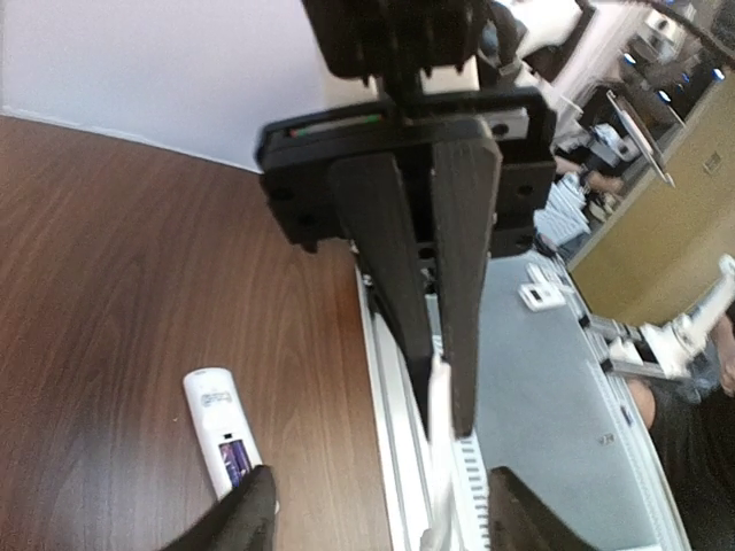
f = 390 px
Prompt: If the hand keeps moving straight where it points, how far until the fingertips are level with the white remote control @ 218,416?
Response: Roughly 15.8 centimeters.

Prompt: To grab the white remote control @ 218,416, do I steer left or right?
Response: Left!

